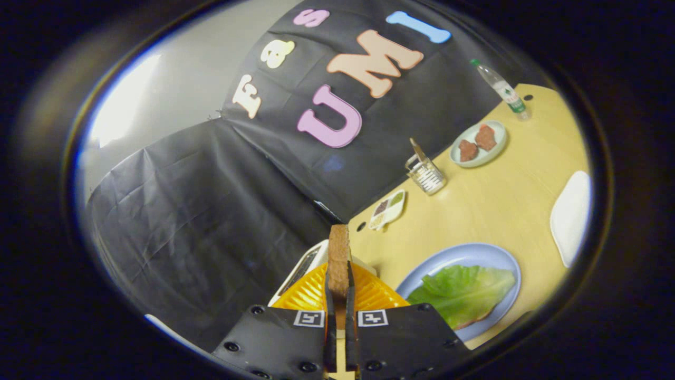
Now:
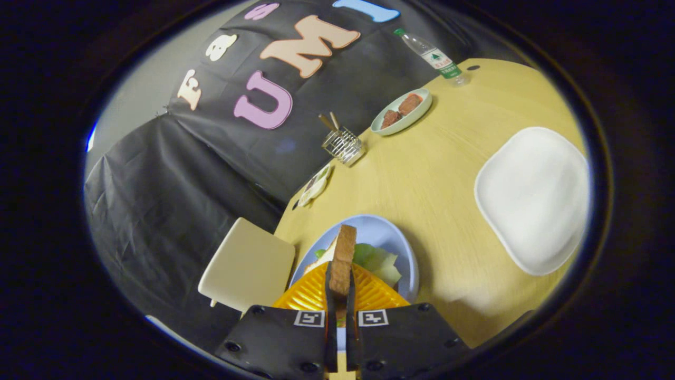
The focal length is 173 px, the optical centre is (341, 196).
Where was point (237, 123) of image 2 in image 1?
[300, 138]
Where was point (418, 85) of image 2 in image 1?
[482, 114]
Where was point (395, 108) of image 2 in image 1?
[471, 139]
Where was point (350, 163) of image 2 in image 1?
[432, 192]
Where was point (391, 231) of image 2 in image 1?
[500, 261]
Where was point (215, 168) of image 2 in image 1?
[274, 180]
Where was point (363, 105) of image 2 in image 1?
[432, 131]
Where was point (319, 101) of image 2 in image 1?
[388, 123]
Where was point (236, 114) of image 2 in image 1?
[300, 128]
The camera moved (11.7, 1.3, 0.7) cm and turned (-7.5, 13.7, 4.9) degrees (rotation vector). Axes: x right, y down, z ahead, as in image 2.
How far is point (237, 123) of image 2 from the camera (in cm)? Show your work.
In image 1: (300, 138)
Lens distortion: too large to triangulate
Depth by eye ≈ 75.0 cm
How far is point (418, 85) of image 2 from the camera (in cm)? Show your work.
In image 1: (482, 114)
Lens distortion: too large to triangulate
Depth by eye ≈ 53.4 cm
